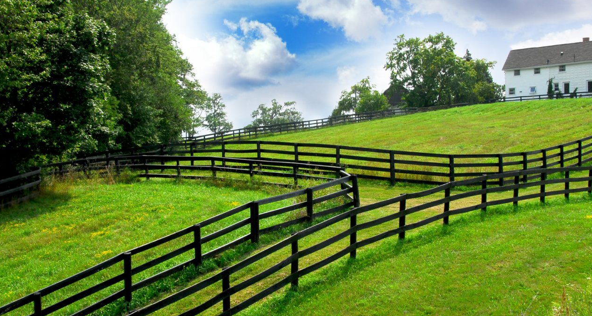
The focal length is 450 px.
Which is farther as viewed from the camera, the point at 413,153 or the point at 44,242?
the point at 413,153

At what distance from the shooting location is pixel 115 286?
919cm

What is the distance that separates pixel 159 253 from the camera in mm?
10142

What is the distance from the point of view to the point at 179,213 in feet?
42.9

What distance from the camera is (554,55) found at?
55727 mm

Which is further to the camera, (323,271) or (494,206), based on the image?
(494,206)

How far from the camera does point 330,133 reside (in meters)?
41.7

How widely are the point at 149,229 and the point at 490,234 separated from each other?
8528 millimetres

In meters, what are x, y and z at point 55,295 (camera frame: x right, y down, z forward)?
(-4.72, 2.69, 8.94)

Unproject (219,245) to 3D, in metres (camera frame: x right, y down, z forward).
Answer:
(-1.74, 1.99, 10.21)

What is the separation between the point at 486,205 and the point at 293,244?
257 inches

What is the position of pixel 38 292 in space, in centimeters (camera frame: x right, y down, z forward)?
(-346, 181, 613)

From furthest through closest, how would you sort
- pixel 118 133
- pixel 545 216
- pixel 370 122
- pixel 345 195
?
pixel 370 122 → pixel 118 133 → pixel 345 195 → pixel 545 216

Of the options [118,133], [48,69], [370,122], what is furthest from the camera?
[370,122]

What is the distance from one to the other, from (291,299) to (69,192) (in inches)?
518

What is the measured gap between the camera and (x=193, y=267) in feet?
28.7

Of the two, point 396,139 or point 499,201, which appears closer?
point 499,201

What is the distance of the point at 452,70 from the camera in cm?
6306

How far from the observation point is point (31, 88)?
1819 centimetres

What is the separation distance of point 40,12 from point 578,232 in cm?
2034

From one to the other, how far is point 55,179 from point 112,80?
12.2 meters

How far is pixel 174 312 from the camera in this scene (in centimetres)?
796

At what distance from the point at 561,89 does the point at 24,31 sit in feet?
187
